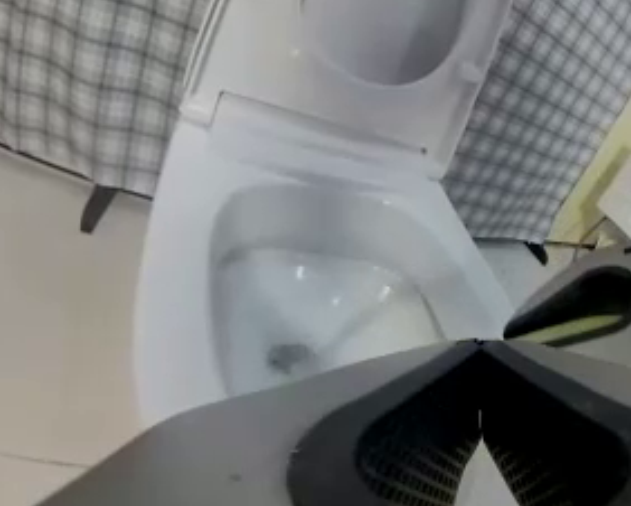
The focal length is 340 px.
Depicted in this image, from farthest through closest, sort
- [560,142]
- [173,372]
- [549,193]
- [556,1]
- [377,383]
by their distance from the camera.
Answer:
[549,193] → [560,142] → [556,1] → [173,372] → [377,383]

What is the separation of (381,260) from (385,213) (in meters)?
0.080

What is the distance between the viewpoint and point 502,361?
87mm

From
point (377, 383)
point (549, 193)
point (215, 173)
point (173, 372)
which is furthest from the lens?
point (549, 193)

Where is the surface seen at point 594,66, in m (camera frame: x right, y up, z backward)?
(0.773, 0.523, -0.639)

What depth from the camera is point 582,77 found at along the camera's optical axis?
26.28 inches

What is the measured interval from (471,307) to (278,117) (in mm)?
319

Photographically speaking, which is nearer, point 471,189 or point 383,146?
point 383,146

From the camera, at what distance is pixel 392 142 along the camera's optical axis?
45.9 cm

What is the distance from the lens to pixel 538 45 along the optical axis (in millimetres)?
599

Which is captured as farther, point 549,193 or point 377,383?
point 549,193

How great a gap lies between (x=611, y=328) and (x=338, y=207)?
34.2 centimetres

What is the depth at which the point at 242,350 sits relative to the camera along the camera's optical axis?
17.54 inches

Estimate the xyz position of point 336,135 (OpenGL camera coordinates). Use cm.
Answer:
(2.2, 15.0, -43.3)

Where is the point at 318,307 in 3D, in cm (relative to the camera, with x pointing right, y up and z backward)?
(0.4, -8.0, -52.5)

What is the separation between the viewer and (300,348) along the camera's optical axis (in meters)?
0.557

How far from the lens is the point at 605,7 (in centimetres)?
50.3

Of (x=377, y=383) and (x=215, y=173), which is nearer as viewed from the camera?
(x=377, y=383)

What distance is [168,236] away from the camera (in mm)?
287

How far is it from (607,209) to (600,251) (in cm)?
121.5

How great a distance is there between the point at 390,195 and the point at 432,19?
262 millimetres

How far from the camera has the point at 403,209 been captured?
1.415 ft

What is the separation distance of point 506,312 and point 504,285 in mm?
824
